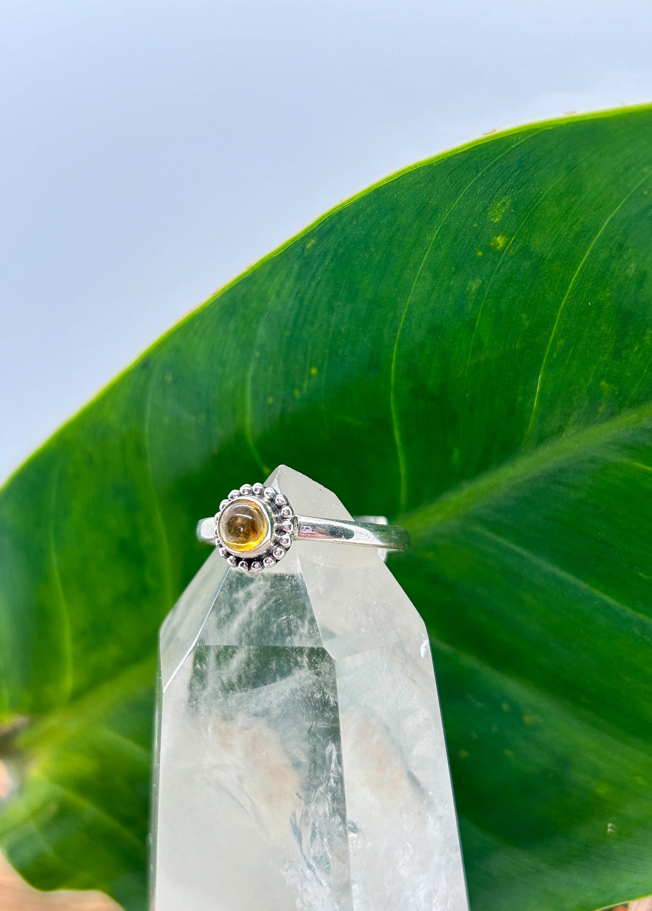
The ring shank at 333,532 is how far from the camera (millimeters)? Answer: 89
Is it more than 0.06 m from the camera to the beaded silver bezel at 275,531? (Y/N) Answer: Y.
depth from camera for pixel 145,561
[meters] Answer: 0.113
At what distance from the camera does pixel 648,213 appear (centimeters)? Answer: 9.5
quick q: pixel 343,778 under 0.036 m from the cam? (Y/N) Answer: N.
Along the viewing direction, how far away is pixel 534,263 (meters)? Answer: 0.098
